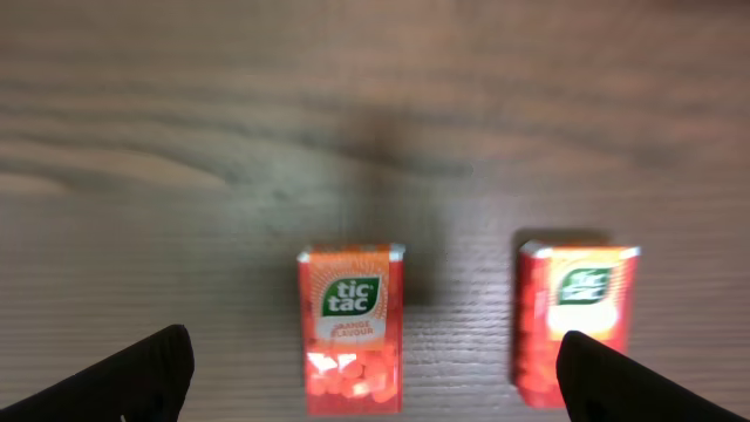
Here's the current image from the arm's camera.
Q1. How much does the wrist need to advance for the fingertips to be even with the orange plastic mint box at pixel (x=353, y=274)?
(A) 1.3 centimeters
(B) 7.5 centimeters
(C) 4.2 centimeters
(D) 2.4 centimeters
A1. C

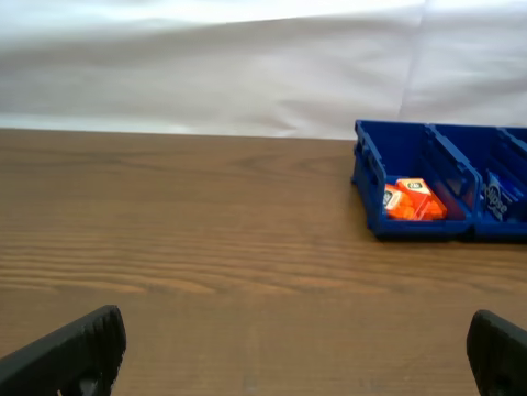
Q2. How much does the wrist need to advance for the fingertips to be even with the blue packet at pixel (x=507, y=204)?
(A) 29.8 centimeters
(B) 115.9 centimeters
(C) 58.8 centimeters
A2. A

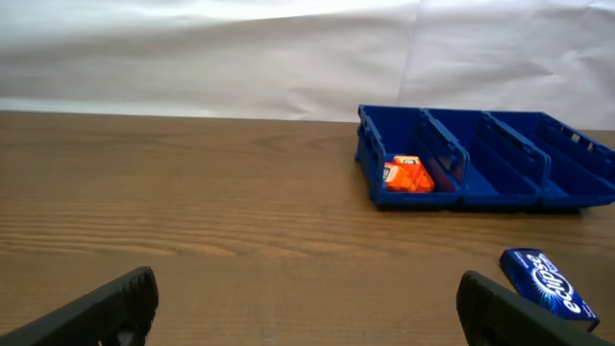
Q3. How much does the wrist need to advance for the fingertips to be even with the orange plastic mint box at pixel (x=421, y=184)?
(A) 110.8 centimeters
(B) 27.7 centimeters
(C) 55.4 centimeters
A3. B

